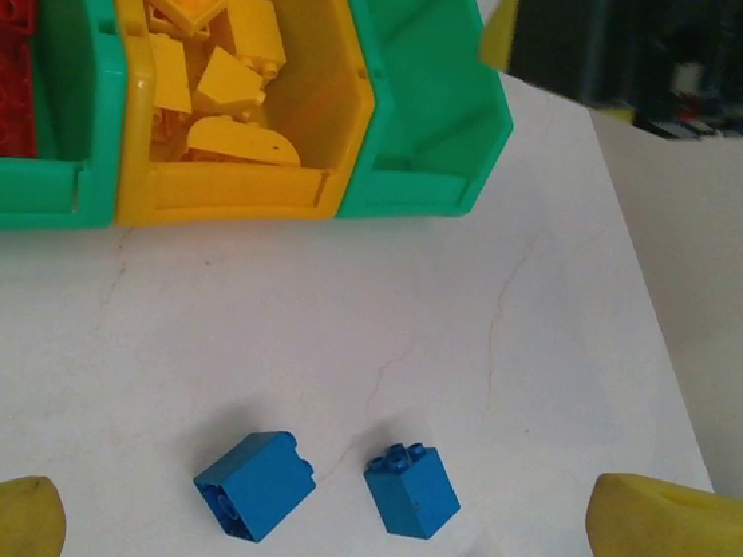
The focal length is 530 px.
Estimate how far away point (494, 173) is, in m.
0.450
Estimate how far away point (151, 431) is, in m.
0.240
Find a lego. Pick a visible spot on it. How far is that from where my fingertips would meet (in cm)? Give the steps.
Where the fingertips would meet: pixel (324, 503), depth ≈ 9.4 cm
Lego: pixel (259, 481), depth ≈ 23.0 cm
Forward = object depth - fingertip depth = 23.0 - 9.4 = 13.6 cm
Right of the fingertips ≈ -2.6 cm
Down from the fingertips ≈ 4.1 cm
Total distance = √(forward² + right² + down²) = √(13.6² + (-2.6)² + 4.1²) = 14.4 cm
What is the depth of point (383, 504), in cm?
29.6
